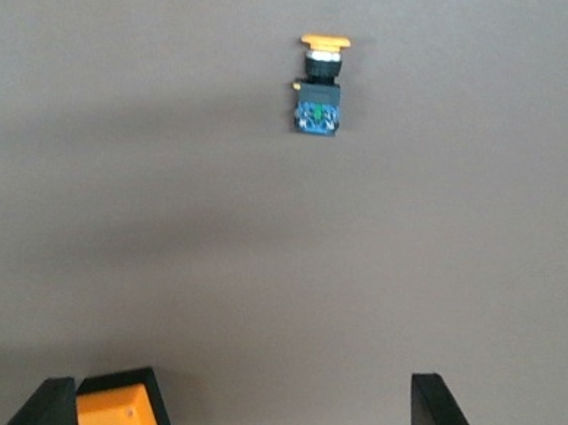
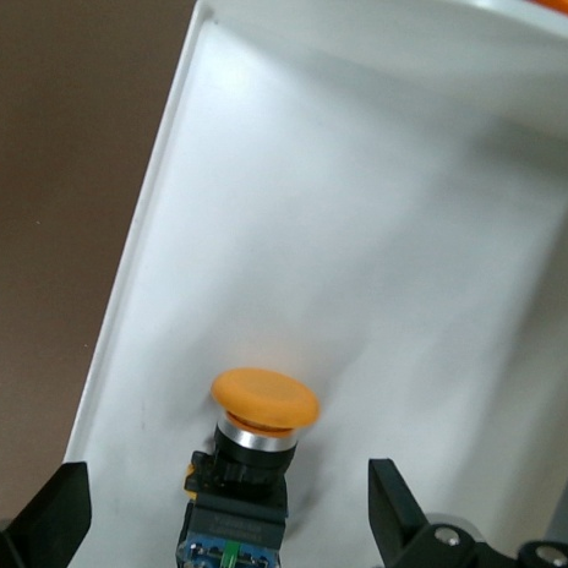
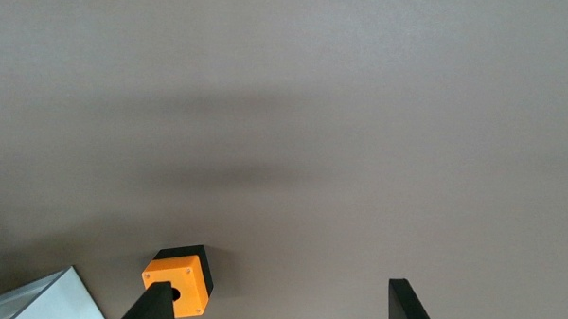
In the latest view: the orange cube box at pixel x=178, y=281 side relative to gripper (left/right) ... Left
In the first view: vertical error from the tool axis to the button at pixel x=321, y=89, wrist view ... 97 mm up
